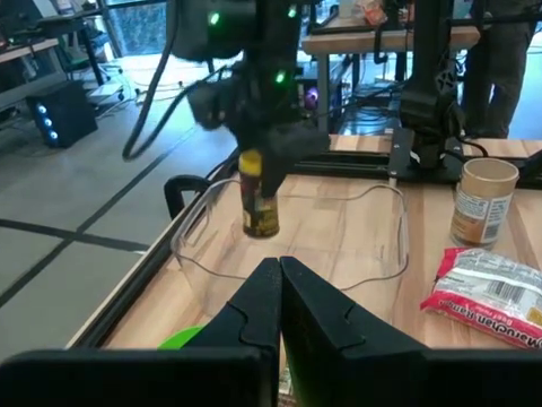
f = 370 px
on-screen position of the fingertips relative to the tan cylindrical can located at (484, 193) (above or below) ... Below.
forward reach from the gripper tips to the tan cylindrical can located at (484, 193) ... 0.32 metres.
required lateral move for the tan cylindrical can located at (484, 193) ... Right.
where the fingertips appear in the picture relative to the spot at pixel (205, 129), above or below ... Below.
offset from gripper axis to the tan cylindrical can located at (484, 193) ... 0.27 metres right / 0.08 metres down.
